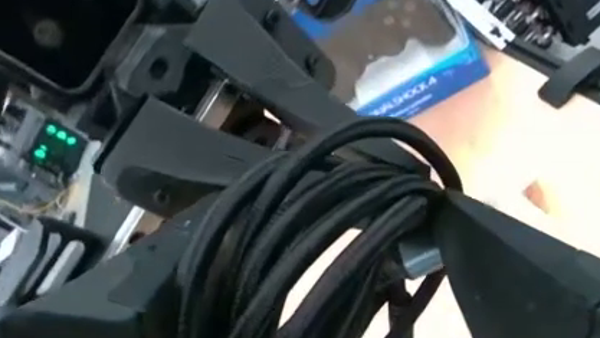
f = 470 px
What distance is pixel x=354, y=127 from the camera at?
Answer:
roughly 11.0 cm
Estimate depth: pixel x=189, y=171.
Answer:
roughly 13.3 cm
Which one is closer up, pixel x=111, y=154 or pixel x=409, y=227?
Answer:
pixel x=409, y=227
From this vantage point, how far off is pixel x=325, y=40?
Answer:
roughly 44.3 cm
What depth would a depth sensor at the camera report for pixel x=464, y=207?
Answer:
roughly 9.7 cm
For this image, is pixel x=402, y=227 less than 5.2 cm away from the camera?
Answer:
no
